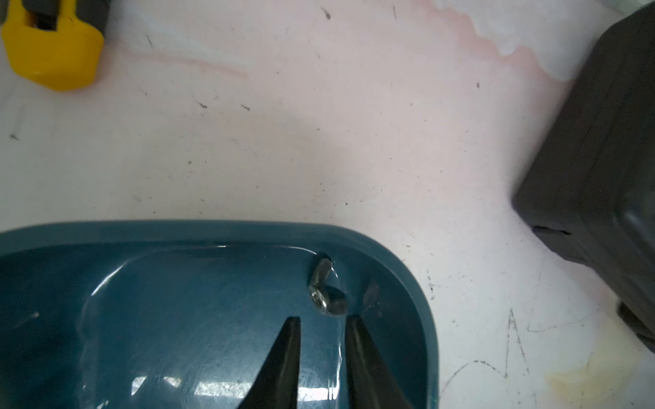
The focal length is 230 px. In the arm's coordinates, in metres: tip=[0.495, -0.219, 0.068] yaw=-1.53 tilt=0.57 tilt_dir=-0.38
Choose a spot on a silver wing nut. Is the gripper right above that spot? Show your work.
Silver wing nut: pixel (319, 293)
Going straight down, the gripper lands at: (305, 294)
Error right in the picture ≈ 0.007 m
Error up in the picture ≈ 0.003 m
Picture right, in the arm's axes = (cos(yaw), sin(yaw)) = (cos(-1.53), sin(-1.53)) = (0.041, -0.999)
Picture up, in the arm's axes = (-sin(yaw), cos(yaw)) = (0.999, 0.041)
Move = error right × picture right + error up × picture up = 0.007 × (0.041, -0.999) + 0.003 × (0.999, 0.041) = (0.003, -0.007) m
New position = tip + move = (0.495, -0.219) + (0.003, -0.007) = (0.498, -0.226) m
Distance to move = √(0.003² + (-0.007)²) = 0.008 m
Lined up (within 0.02 m)? 0.008 < 0.02, so yes
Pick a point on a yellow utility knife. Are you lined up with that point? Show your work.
Yellow utility knife: pixel (53, 45)
Going straight down, the gripper lands at: (305, 294)
Error right in the picture ≈ -0.112 m
Error up in the picture ≈ 0.113 m
Picture right, in the arm's axes = (cos(yaw), sin(yaw)) = (cos(-1.53), sin(-1.53)) = (0.041, -0.999)
Picture up, in the arm's axes = (-sin(yaw), cos(yaw)) = (0.999, 0.041)
Move = error right × picture right + error up × picture up = -0.112 × (0.041, -0.999) + 0.113 × (0.999, 0.041) = (0.108, 0.117) m
New position = tip + move = (0.495, -0.219) + (0.108, 0.117) = (0.603, -0.102) m
Distance to move = √(0.108² + 0.117²) = 0.159 m
Lined up (within 0.02 m)? 0.159 ≥ 0.02, so no
